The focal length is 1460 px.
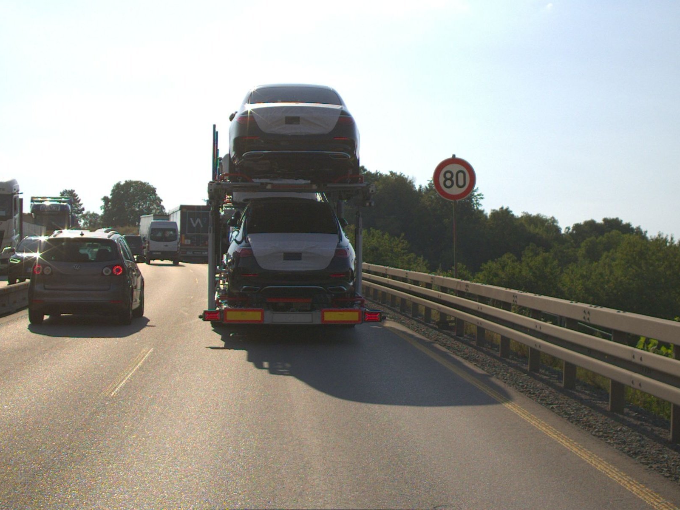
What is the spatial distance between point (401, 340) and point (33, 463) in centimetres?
1223

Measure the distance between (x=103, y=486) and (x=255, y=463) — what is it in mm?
1355

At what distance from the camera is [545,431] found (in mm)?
11685

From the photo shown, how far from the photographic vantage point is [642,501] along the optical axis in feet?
28.3

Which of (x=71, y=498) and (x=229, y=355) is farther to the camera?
(x=229, y=355)

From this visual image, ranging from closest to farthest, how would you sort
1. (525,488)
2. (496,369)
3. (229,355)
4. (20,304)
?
(525,488)
(496,369)
(229,355)
(20,304)

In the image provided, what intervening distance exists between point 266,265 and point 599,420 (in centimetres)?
828

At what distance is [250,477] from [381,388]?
5.68 meters

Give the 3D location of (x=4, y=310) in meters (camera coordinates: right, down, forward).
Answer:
(-6.02, 0.98, 25.96)

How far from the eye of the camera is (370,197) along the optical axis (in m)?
23.7

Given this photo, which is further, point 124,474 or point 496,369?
point 496,369

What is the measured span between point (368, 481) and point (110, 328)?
14.7 m

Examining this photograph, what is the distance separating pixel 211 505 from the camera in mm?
8269

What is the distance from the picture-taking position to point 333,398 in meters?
13.8

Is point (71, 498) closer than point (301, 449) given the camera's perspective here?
Yes

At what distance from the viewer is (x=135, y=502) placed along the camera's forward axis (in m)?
8.35

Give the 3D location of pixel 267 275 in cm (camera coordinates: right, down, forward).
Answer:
(-98, 28, 1988)

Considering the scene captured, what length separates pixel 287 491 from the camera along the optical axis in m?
8.74

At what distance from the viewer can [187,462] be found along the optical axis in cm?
986

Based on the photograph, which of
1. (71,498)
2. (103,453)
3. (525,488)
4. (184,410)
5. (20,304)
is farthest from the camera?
(20,304)

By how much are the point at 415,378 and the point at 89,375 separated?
3550 mm

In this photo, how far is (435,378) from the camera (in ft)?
52.7

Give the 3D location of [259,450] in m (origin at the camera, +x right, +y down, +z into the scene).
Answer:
(-0.58, 1.40, 10.47)
